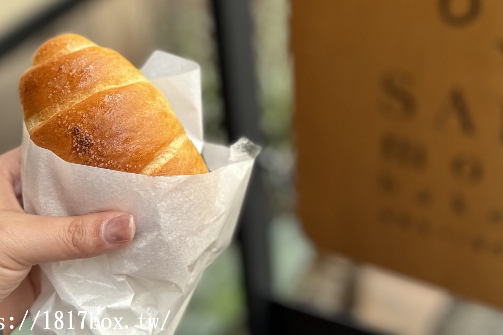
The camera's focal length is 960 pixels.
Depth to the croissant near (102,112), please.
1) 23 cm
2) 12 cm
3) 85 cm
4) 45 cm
4

